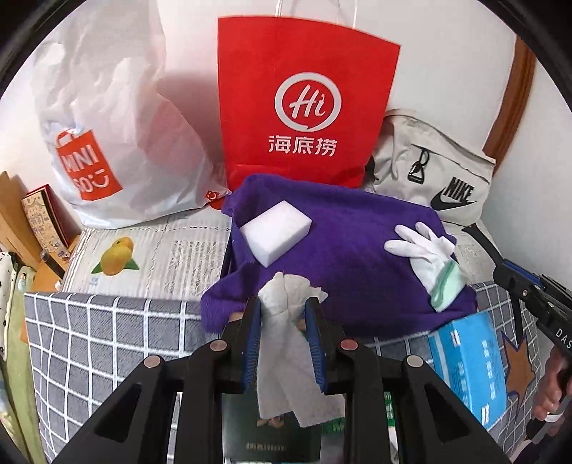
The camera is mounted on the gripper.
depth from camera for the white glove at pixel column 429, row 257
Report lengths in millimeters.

~257 mm

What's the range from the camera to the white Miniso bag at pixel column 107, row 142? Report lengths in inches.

~5.9 in

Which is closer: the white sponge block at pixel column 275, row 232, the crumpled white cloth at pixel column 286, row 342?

the crumpled white cloth

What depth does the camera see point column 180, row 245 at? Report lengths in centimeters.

~27.3 cm

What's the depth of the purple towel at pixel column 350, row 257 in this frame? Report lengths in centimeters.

~28.2 cm

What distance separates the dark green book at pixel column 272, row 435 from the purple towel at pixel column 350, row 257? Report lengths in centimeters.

~23.0 cm

